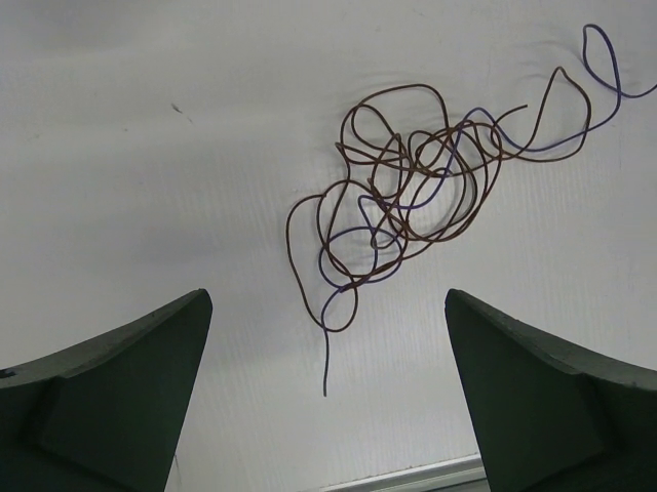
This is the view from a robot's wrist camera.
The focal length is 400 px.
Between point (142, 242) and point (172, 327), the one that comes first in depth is point (172, 327).
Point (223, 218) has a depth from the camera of 25.8 cm.
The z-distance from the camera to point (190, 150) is 25.0 cm.
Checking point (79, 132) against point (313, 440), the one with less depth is point (79, 132).
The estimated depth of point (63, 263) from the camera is 25.5 cm.
